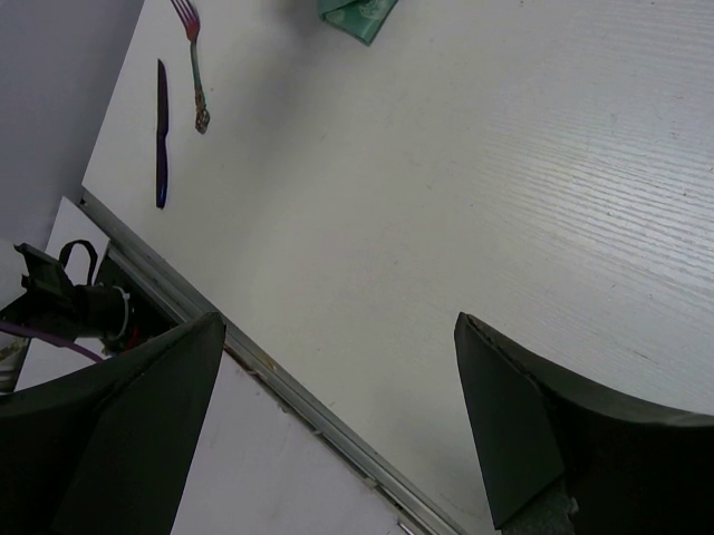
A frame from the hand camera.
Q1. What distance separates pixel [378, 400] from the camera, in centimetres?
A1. 33.7 cm, roughly.

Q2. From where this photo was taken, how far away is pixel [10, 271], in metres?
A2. Pixel [10, 271] sits about 0.408 m away.

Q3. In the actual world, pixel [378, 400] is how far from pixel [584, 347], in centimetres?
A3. Best guess: 15.2 cm.

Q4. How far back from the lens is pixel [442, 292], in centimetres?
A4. About 31.7 cm.

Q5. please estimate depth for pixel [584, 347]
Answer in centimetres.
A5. 26.1 cm.

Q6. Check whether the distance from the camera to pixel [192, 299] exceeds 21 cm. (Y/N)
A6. Y

